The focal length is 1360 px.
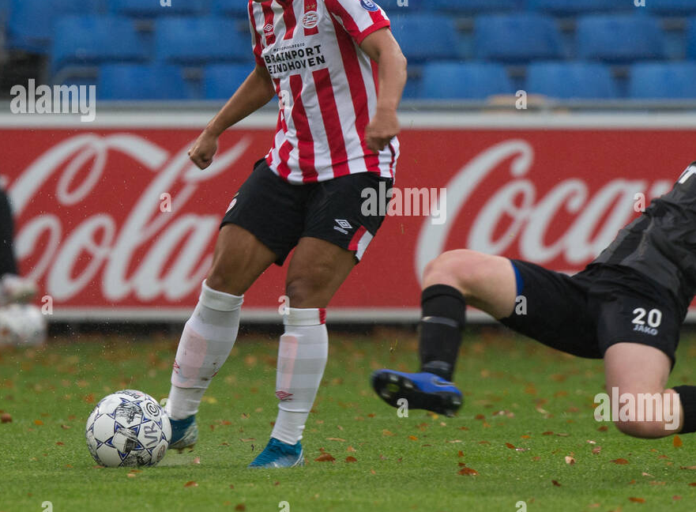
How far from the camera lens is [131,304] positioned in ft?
32.3

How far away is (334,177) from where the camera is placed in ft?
16.1

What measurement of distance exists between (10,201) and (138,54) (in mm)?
2311

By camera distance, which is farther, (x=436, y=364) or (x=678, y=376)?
(x=678, y=376)

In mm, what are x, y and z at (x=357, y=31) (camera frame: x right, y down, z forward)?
(33, -788, 4767)

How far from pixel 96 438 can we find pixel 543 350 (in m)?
5.55

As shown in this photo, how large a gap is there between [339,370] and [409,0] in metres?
4.98

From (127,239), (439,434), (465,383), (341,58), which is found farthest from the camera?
(127,239)

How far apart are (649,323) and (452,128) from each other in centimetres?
574

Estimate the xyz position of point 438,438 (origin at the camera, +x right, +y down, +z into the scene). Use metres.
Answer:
(0.39, 0.79, 5.91)

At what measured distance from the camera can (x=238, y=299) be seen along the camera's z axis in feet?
16.8

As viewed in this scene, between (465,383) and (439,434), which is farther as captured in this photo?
(465,383)

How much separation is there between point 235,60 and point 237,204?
6790 mm

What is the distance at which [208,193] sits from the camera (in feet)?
32.5

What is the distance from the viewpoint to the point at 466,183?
9991 millimetres

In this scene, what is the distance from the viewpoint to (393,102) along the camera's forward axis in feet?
14.7

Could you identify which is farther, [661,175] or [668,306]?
[661,175]

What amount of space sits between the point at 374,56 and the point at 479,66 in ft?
22.2

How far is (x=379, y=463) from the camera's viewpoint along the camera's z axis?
5.14 metres

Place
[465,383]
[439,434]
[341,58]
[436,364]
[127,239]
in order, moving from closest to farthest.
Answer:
[436,364] < [341,58] < [439,434] < [465,383] < [127,239]

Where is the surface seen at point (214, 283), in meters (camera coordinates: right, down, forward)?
(-0.49, 0.10, 5.05)

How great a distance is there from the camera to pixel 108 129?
9897 millimetres

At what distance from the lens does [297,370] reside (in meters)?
4.93
